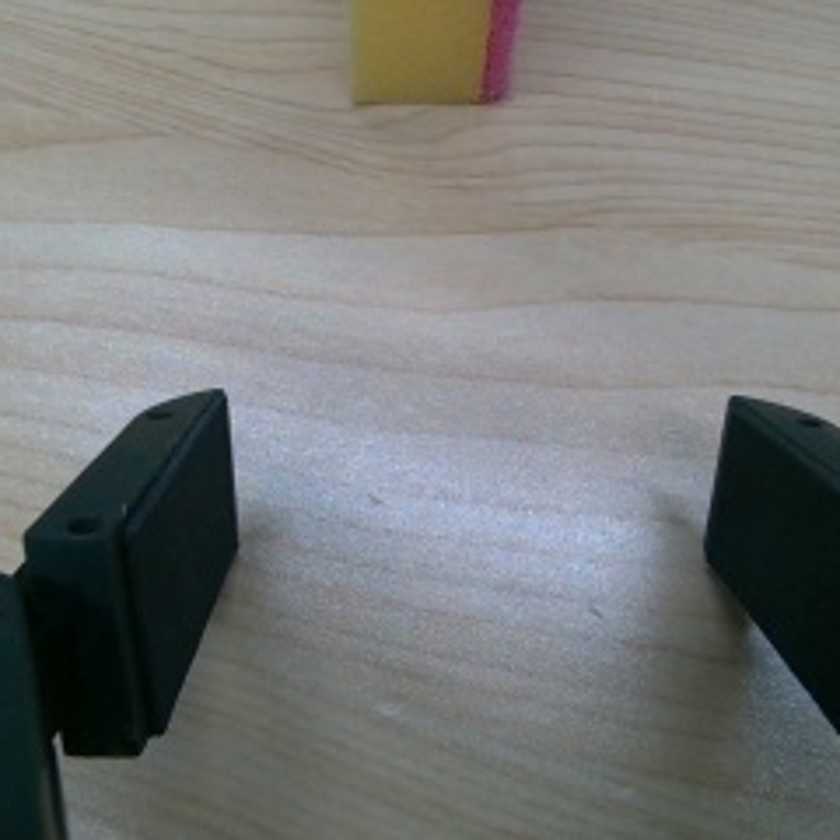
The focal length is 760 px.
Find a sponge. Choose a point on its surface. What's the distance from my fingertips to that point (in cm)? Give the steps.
Where the fingertips would meet: at (471, 464), depth ≈ 11.2 cm
Sponge: at (432, 43), depth ≈ 13.7 cm
Forward = object depth − fingertip depth = 13.7 − 11.2 = 2.5 cm
Right of the fingertips ≈ -0.5 cm
Down from the fingertips ≈ -7.4 cm
Distance = √(forward² + right² + down²) = √(2.5² + (-0.5)² + (-7.4)²) = 7.8 cm
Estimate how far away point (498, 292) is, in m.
0.128
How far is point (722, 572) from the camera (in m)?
0.102
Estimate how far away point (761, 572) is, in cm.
8.3
